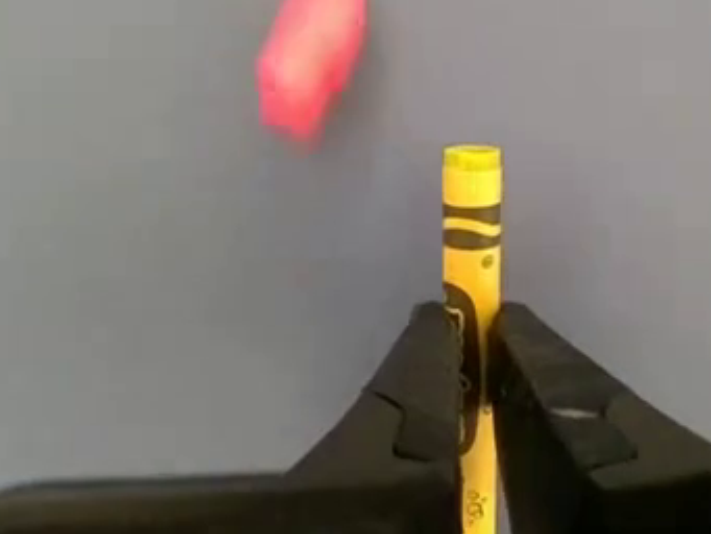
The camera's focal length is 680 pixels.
[INFO] measured depth of the yellow crayon at pixel (470, 255): 3.9 inches
[INFO] sensor-to-spot at (645, 61) distance: 4.8 inches
[INFO] depth of the spot at (701, 263): 4.9 inches
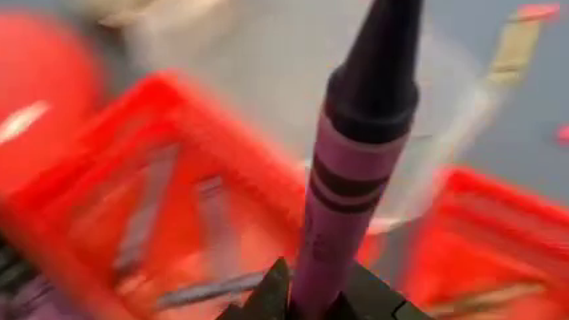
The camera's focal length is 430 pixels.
[INFO] measured depth of the purple crayon at pixel (360, 150): 2.0 inches
[INFO] sensor-to-spot at (299, 150) distance: 11.6 inches
[INFO] depth of the spot at (433, 24): 14.8 inches
